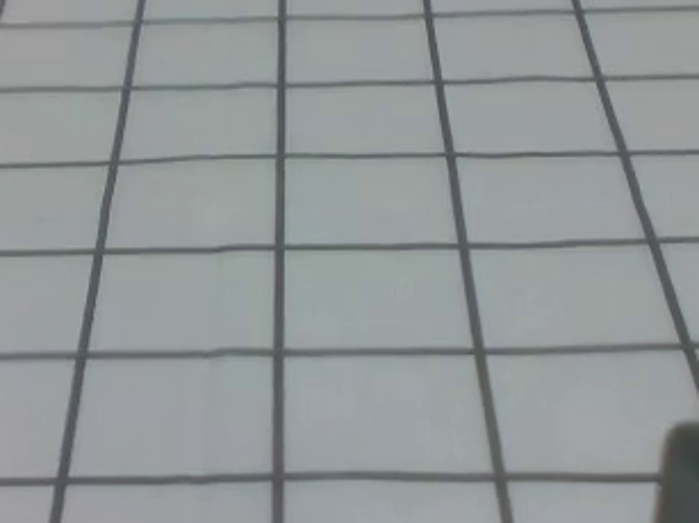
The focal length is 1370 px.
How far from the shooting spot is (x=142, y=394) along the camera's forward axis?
318 millimetres

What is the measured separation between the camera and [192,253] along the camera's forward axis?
0.358 metres

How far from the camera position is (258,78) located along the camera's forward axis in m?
0.423

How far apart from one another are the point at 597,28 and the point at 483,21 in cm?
3.5

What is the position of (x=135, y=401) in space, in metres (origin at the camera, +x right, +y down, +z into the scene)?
(-0.050, 0.033, 0.316)

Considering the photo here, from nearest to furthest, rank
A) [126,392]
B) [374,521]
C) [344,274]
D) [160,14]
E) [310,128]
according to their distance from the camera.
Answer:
[374,521] < [126,392] < [344,274] < [310,128] < [160,14]

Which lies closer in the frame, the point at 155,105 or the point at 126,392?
the point at 126,392

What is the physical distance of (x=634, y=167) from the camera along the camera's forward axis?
38.7 centimetres

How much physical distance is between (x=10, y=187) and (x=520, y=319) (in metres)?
0.147

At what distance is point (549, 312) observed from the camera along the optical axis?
1.117ft

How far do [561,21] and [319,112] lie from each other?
92 mm

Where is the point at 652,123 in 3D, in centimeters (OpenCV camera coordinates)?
(8.6, -3.9, 40.3)

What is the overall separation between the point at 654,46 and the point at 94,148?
0.176 meters

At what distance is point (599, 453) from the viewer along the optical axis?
1.002 feet

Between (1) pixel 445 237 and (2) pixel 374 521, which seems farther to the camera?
(1) pixel 445 237

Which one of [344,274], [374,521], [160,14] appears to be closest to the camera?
[374,521]

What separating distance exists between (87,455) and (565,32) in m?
0.220

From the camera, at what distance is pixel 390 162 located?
38.9 cm

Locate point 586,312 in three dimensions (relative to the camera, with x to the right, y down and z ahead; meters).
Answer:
(0.057, 0.012, 0.341)

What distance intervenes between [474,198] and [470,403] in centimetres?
7.8

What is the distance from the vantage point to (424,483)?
29.8 cm

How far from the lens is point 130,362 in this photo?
0.326 m
